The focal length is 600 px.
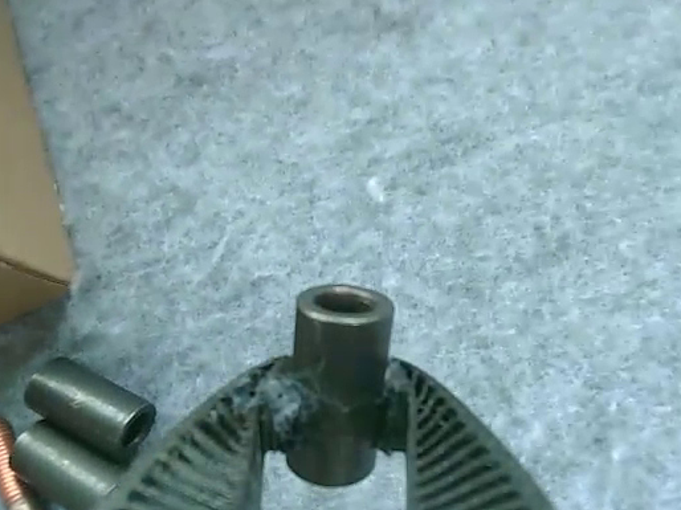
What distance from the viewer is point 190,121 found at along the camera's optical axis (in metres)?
0.212

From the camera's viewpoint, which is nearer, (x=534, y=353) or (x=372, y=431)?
(x=372, y=431)

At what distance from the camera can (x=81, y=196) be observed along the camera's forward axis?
0.213 m

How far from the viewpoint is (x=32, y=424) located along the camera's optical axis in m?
0.196

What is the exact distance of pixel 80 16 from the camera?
235 millimetres

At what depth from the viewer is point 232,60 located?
0.216m

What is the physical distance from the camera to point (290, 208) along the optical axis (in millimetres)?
197

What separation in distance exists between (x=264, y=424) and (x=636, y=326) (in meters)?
0.114

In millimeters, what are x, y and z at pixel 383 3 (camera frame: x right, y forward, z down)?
(15, 210, -88)

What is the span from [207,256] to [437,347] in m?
0.081

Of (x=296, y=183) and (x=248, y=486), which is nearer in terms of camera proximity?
(x=248, y=486)

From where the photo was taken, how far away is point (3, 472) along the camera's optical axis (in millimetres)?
186

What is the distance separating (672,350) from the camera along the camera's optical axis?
163 millimetres

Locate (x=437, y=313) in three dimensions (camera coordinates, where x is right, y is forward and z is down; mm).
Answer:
(29, 178, 18)

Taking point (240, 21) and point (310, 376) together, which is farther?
point (240, 21)

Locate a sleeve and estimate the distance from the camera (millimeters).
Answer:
(339, 341), 102 millimeters

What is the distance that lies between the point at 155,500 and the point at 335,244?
0.114 metres

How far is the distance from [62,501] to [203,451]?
4.06 inches
